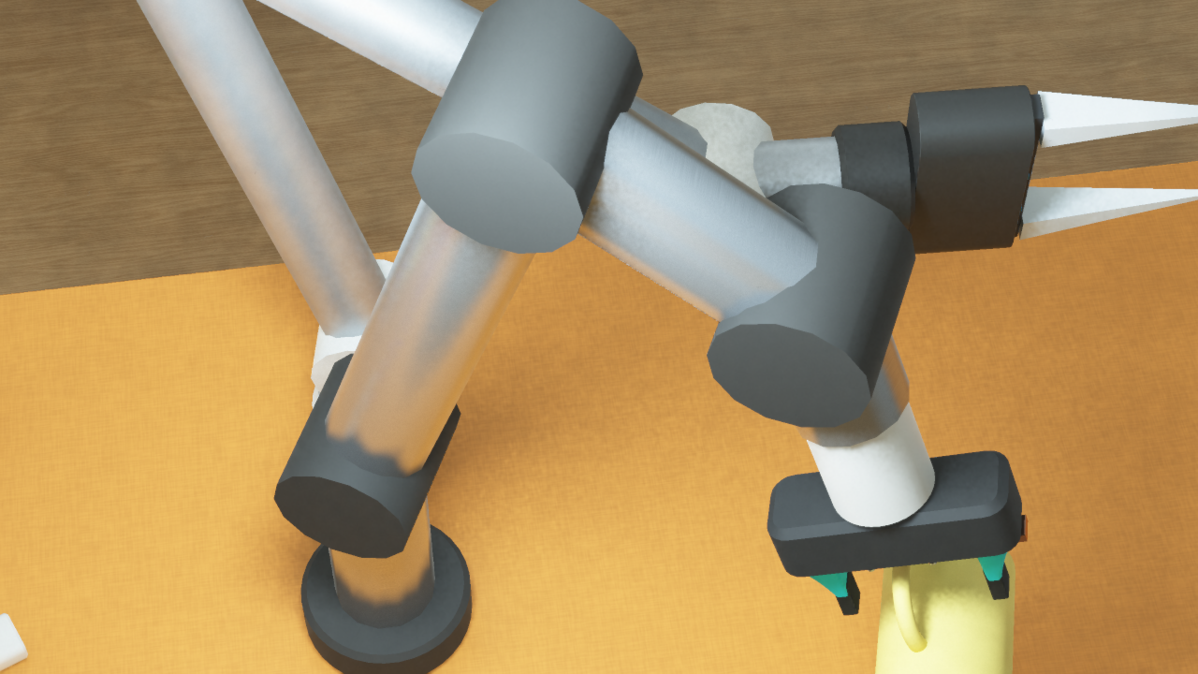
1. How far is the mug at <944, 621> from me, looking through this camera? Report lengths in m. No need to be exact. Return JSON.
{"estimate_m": 1.4}
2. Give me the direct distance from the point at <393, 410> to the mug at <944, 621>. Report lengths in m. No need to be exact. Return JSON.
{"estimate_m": 0.3}
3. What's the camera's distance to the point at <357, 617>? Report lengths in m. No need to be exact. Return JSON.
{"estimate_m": 1.5}
